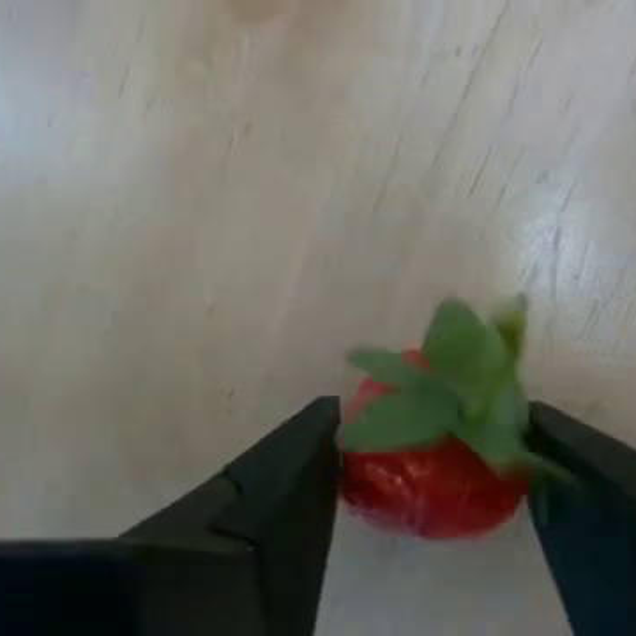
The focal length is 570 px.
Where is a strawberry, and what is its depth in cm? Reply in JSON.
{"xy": [437, 460], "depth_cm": 8.8}
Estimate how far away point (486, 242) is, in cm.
10.4
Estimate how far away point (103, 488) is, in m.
0.111
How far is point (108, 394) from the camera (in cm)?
11.0
